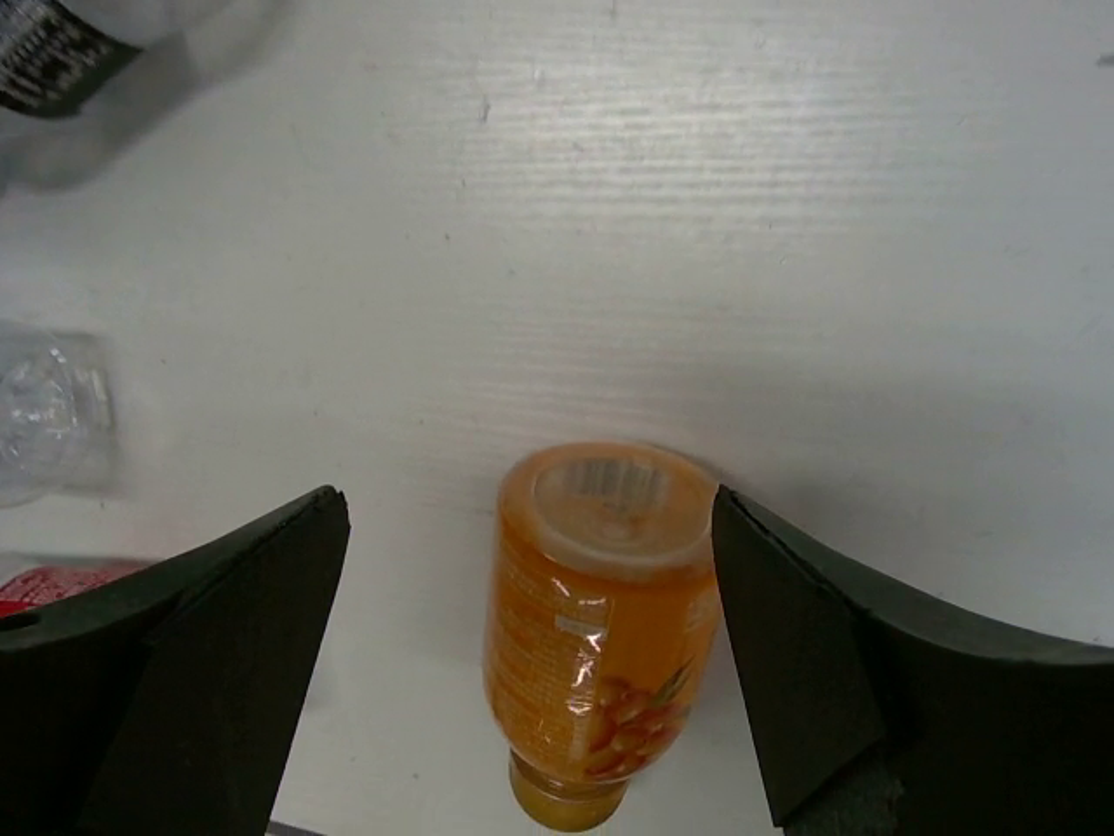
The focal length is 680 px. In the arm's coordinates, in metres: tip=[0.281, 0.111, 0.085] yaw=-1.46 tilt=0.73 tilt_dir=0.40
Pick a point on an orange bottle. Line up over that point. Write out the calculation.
Orange bottle: at (601, 662)
Where the gripper would land: (570, 462)
Gap right in the picture ≈ 0.016 m
Gap up in the picture ≈ -0.041 m
Picture right, in the arm's axes = (cos(yaw), sin(yaw)) = (cos(-1.46), sin(-1.46)) = (0.111, -0.994)
Picture up, in the arm's axes = (-sin(yaw), cos(yaw)) = (0.994, 0.111)
Move = gap right × picture right + gap up × picture up = 0.016 × (0.111, -0.994) + (-0.041) × (0.994, 0.111) = (-0.039, -0.020) m
Target = tip + move = (0.281, 0.111) + (-0.039, -0.020) = (0.242, 0.091) m
Distance to move = √((-0.039)² + (-0.020)²) = 0.044 m
Lined up already (within 0.02 m)? 0.044 ≥ 0.02, so no
